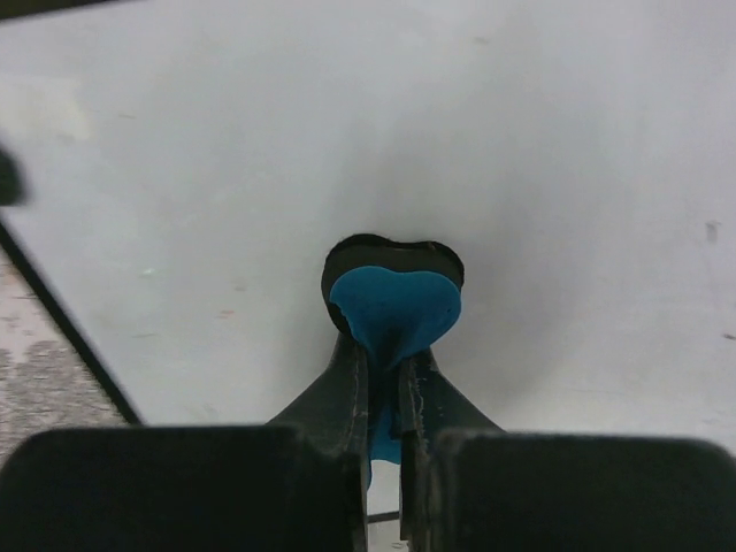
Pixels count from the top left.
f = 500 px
Q1. Tell me if the surface at (444, 199) is beyond 8.8 inches from the camera. Return a boolean.
A1. false

Q2. Tell me if the surface at (121, 60) is beyond 1.9 inches from the camera. Return a boolean.
A2. true

Q3. Tell me if the surface at (246, 251) is beyond 2 inches from the camera. Return a boolean.
A3. true

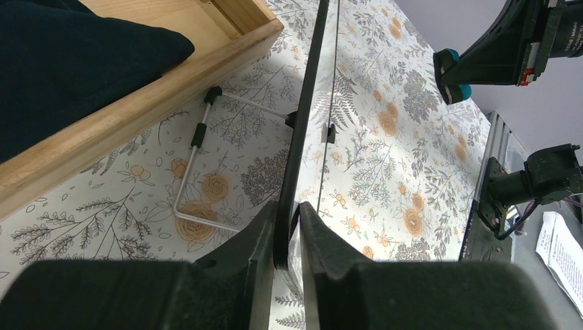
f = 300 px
Q4. Tell me if the surface at (374, 53) is beyond 40 inches from the camera. Return a boolean.
A4. false

Q5. Tell me if the surface at (290, 171) is beyond 3 inches from the camera. Return a boolean.
A5. true

Q6. Tell me if the surface at (480, 116) is beyond 15 inches from the camera. Return a boolean.
A6. true

